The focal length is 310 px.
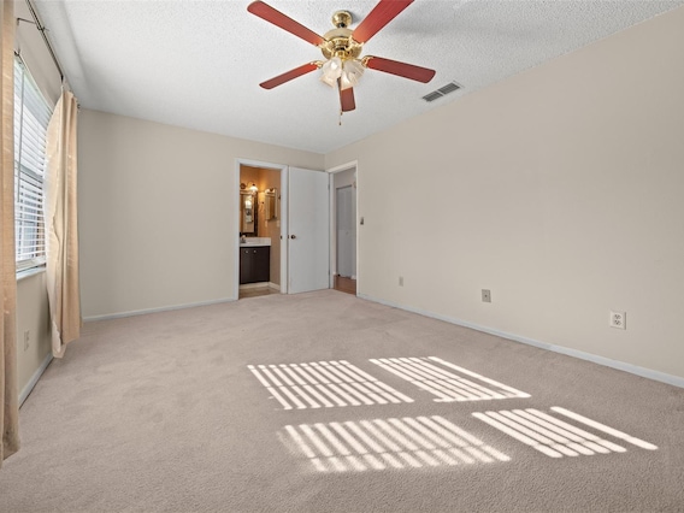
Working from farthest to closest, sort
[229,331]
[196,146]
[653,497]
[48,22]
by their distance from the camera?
[196,146] → [229,331] → [48,22] → [653,497]

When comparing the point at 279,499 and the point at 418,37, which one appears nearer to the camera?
the point at 279,499

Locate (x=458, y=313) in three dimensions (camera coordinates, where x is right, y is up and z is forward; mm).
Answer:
(1273, -624, 3341)

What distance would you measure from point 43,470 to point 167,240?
3212 mm

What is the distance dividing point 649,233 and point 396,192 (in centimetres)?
254

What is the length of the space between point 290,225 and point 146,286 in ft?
7.16

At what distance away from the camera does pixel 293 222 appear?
509cm

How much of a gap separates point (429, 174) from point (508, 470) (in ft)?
10.0

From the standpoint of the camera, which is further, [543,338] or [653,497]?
[543,338]

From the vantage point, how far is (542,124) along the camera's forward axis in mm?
2626

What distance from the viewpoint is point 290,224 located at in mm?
5070

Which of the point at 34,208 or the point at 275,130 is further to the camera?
the point at 275,130

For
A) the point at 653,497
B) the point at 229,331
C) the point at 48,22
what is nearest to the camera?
the point at 653,497

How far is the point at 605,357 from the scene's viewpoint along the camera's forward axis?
2.29 meters

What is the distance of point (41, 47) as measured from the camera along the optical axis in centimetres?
225

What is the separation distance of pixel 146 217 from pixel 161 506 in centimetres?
363

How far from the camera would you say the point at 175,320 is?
3.51 metres

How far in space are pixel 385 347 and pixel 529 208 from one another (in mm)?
1779

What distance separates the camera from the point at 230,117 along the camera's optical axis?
378cm

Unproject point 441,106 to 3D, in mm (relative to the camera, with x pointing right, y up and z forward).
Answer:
(1135, 1709, 3485)

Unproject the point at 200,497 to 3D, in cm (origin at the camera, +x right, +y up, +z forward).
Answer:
(-51, -87, 112)

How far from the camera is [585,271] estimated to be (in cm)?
239

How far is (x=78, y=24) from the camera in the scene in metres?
2.16
